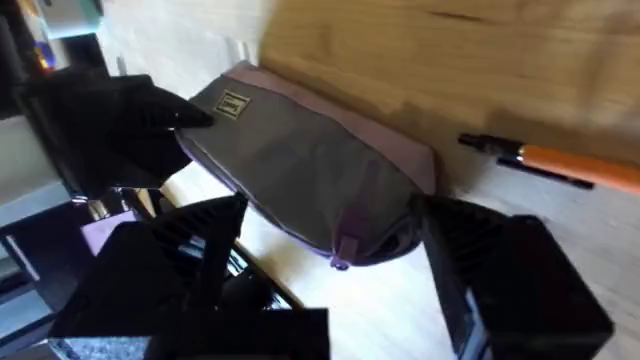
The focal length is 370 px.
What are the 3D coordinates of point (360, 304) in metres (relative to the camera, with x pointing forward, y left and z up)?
(0.370, -0.037, -0.131)

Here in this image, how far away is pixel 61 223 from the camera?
1754 mm

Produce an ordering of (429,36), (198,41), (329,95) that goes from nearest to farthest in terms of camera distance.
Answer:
1. (429,36)
2. (329,95)
3. (198,41)

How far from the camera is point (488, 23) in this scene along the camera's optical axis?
182 millimetres

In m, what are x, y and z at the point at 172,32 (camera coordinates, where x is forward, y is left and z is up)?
(0.471, 0.196, 0.184)

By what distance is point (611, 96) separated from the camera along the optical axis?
156mm

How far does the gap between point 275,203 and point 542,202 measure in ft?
0.482

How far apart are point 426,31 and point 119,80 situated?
23.0 centimetres

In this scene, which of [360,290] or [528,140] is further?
[360,290]

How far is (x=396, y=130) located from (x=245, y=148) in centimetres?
10.5

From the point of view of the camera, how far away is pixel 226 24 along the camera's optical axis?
0.365m

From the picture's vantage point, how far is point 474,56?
19.3 centimetres

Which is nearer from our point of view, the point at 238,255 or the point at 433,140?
the point at 433,140

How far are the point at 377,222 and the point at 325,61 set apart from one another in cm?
13.7

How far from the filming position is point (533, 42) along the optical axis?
170 mm

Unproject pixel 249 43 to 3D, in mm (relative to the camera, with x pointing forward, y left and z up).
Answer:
(347, 71, 125)

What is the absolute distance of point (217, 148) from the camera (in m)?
0.263

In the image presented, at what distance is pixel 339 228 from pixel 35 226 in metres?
2.030

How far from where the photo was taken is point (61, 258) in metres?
1.745

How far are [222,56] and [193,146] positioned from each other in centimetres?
16.2

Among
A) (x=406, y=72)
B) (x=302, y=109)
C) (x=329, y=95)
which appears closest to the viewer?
(x=406, y=72)

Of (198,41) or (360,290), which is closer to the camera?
(360,290)

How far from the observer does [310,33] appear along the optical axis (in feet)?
0.916
